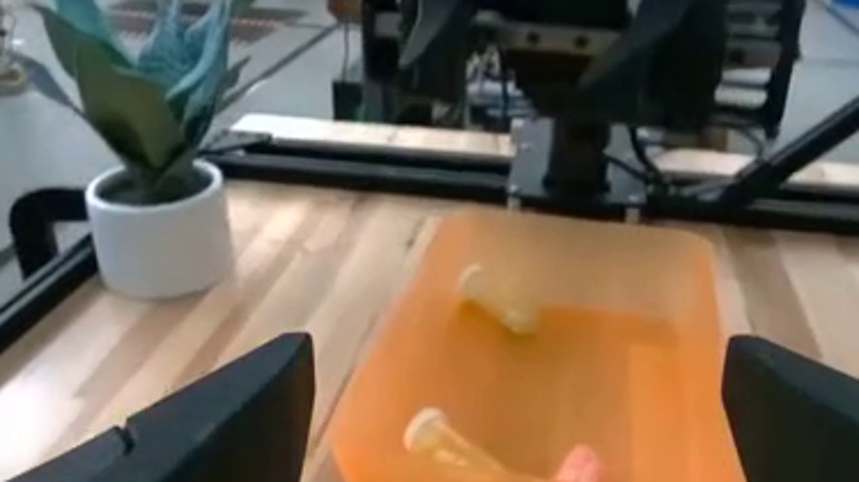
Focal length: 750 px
Do you know how far the fingertips are from the orange bin at x=602, y=382 in cm? Answer in JSON. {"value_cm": 40.1}
